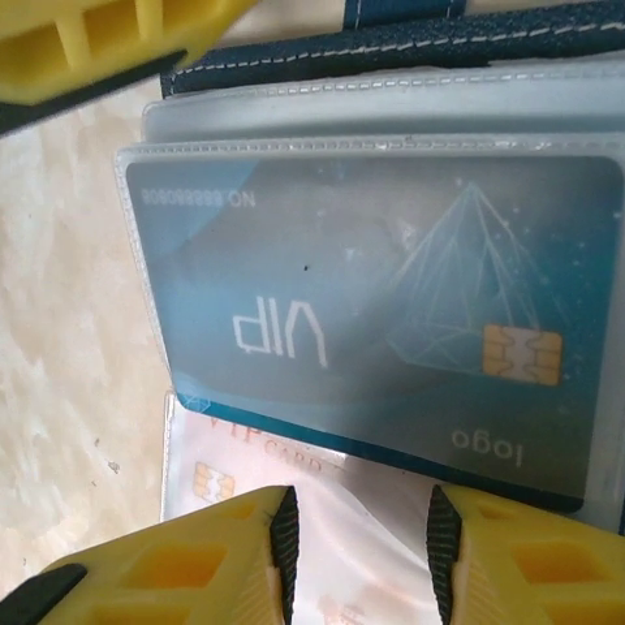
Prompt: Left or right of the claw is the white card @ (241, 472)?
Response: Left

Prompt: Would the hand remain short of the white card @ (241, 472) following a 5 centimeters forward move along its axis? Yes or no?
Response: No

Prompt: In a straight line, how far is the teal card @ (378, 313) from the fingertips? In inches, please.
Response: 1.5 inches

